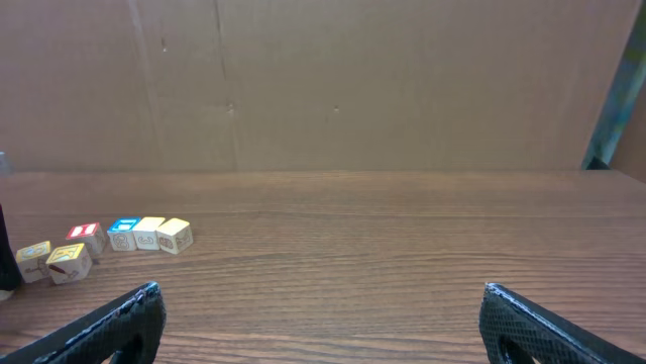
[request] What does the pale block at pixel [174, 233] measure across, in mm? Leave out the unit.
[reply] 39
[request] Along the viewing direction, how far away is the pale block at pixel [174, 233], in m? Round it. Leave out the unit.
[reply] 0.40
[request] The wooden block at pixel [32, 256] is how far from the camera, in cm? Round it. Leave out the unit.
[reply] 36
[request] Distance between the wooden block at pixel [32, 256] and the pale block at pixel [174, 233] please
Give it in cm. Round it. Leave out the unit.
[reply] 15
